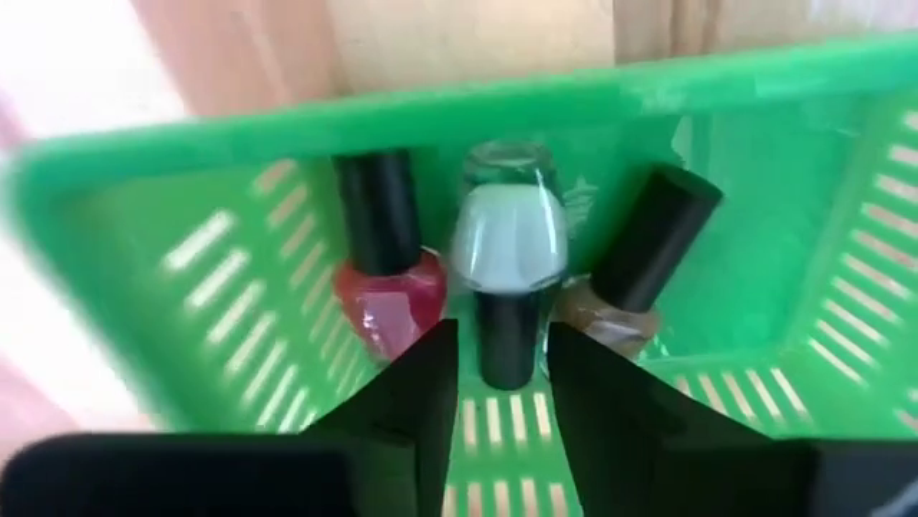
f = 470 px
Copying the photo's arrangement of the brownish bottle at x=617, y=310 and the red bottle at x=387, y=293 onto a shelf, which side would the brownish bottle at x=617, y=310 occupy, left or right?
Right.
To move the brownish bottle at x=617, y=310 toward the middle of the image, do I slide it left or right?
Left.
